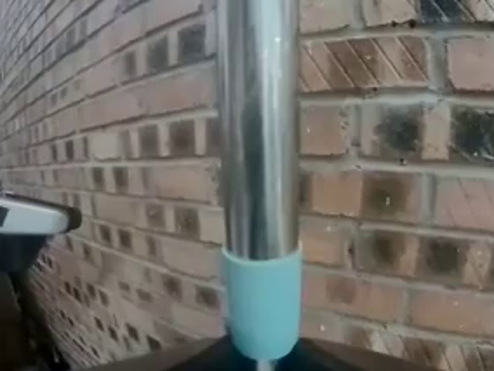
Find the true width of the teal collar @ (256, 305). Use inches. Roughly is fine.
~1in.
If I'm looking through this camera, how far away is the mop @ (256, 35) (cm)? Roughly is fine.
~6cm.
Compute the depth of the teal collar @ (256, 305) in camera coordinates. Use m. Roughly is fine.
~0.08m.
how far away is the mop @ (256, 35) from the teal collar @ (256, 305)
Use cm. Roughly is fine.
~8cm.
